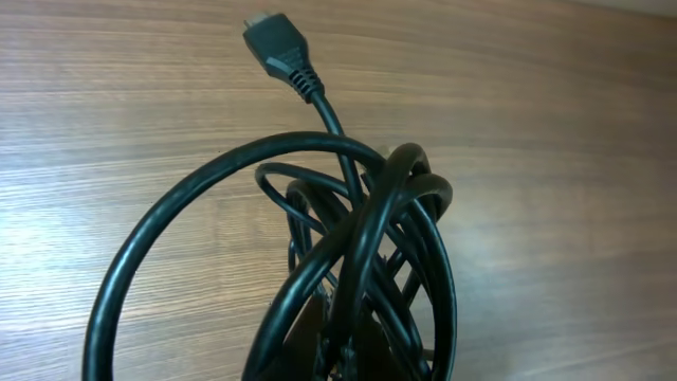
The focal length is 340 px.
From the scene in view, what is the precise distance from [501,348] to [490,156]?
227 millimetres

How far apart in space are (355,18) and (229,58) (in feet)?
0.524

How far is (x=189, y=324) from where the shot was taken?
0.982 ft

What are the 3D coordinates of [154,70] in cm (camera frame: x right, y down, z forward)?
(-17.8, -11.7, 32.9)

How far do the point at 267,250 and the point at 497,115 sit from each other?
337 millimetres

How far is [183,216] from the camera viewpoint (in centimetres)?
31.3

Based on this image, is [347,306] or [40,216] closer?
[347,306]

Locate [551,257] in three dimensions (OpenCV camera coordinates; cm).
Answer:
(26.9, 8.4, 43.1)

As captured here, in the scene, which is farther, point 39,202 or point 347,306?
point 39,202

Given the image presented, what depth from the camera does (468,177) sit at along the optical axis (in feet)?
1.358

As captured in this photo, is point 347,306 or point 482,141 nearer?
point 347,306

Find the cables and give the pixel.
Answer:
[364,243]

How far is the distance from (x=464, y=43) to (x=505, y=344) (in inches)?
14.79

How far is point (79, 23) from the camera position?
317 mm

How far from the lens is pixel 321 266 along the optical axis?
0.274 feet

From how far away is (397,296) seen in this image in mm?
111

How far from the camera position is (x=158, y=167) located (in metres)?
0.315

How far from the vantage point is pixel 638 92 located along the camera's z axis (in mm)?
541
